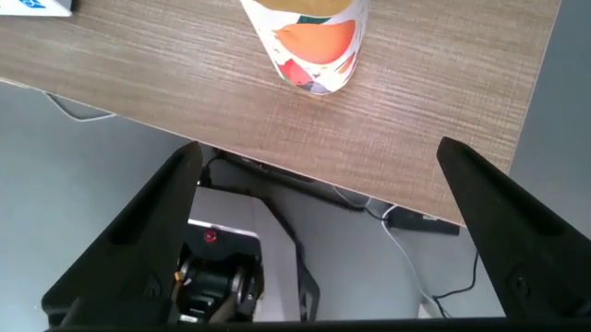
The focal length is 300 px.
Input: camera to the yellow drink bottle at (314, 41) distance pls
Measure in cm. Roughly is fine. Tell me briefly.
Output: In this image, the depth of the yellow drink bottle at (314, 41) is roughly 14 cm.
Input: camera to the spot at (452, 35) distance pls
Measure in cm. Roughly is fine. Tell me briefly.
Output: In this image, the depth of the spot at (452, 35) is roughly 24 cm.
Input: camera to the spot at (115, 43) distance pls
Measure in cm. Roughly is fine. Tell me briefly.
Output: In this image, the depth of the spot at (115, 43) is roughly 27 cm.
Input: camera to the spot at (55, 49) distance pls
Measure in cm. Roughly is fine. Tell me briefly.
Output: In this image, the depth of the spot at (55, 49) is roughly 28 cm.
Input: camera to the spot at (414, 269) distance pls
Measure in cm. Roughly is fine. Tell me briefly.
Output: In this image, the depth of the spot at (414, 269) is roughly 88 cm.
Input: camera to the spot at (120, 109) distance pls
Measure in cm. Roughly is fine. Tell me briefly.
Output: In this image, the depth of the spot at (120, 109) is roughly 27 cm.
